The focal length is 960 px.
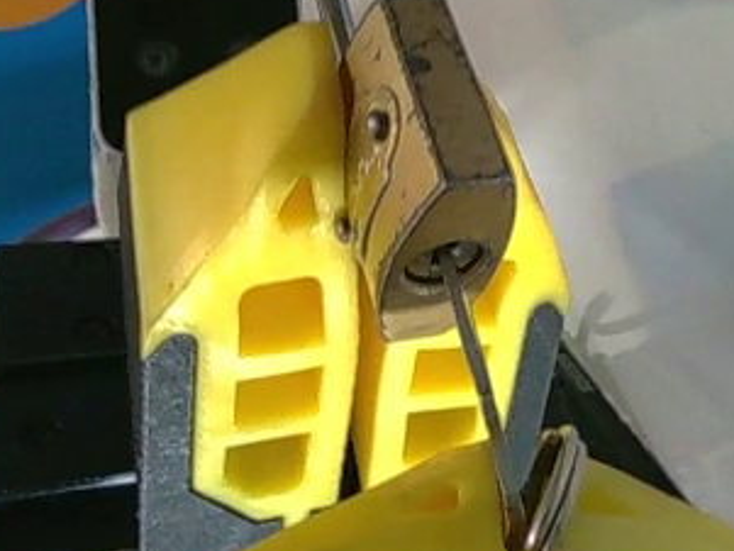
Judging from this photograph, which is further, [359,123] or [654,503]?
[359,123]

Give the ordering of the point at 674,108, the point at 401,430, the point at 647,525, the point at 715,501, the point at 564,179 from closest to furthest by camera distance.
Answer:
1. the point at 647,525
2. the point at 401,430
3. the point at 674,108
4. the point at 715,501
5. the point at 564,179

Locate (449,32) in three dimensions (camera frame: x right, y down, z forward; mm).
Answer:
(8, -25, 96)

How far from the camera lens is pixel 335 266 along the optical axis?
11.2 cm

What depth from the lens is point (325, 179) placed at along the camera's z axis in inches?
4.14

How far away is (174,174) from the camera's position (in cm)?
11.7

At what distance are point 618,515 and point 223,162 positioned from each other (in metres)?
0.059

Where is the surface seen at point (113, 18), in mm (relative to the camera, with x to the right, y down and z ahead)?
(-49, -51, 192)

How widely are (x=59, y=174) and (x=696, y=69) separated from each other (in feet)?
2.013

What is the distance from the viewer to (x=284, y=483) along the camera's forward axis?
0.132m

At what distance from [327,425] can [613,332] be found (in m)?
0.260

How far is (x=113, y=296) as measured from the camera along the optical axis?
174mm

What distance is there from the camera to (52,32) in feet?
2.274

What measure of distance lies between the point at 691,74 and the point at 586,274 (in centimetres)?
18.7

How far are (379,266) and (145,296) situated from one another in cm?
3.1

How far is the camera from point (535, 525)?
0.252 feet

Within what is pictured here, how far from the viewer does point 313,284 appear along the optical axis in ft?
0.386

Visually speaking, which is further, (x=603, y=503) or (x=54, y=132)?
(x=54, y=132)

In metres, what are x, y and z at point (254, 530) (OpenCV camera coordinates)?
(-0.014, 0.033, 0.135)

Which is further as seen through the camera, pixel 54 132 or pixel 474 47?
pixel 54 132

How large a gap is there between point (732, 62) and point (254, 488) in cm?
11.1

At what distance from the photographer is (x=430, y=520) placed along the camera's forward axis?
80 mm

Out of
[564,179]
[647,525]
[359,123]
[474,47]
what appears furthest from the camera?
[474,47]
